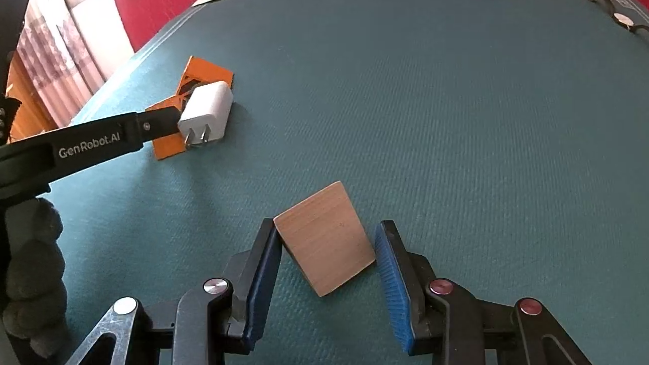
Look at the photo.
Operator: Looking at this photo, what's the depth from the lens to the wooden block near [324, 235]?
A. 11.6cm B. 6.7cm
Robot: A. 11.6cm
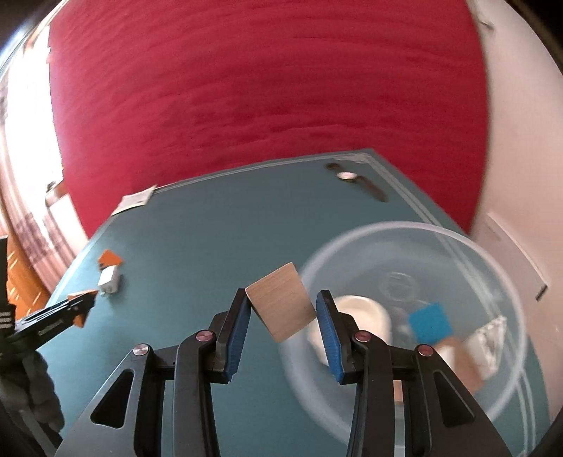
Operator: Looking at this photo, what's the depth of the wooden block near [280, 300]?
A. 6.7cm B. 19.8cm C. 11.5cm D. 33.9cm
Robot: C. 11.5cm
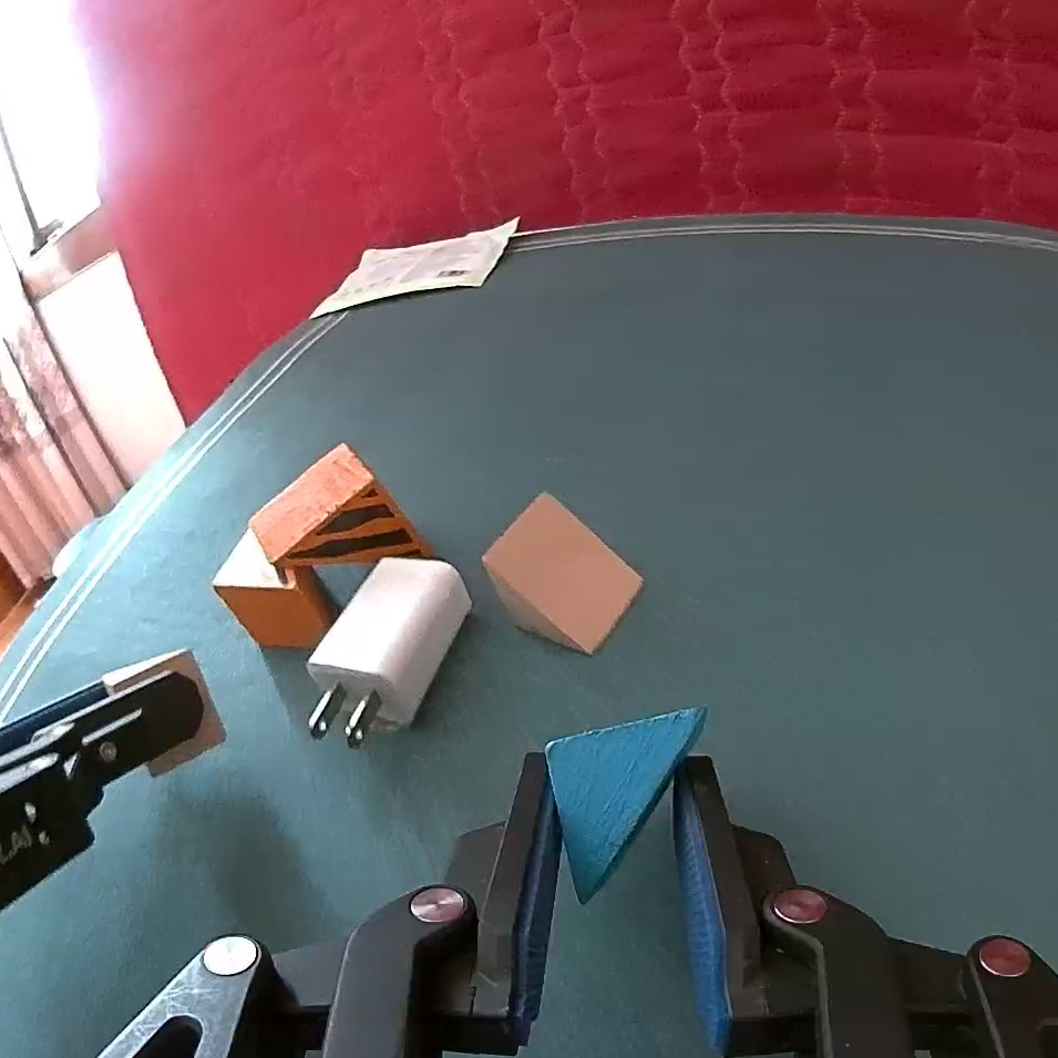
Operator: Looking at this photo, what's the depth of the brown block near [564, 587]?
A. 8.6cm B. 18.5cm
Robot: B. 18.5cm
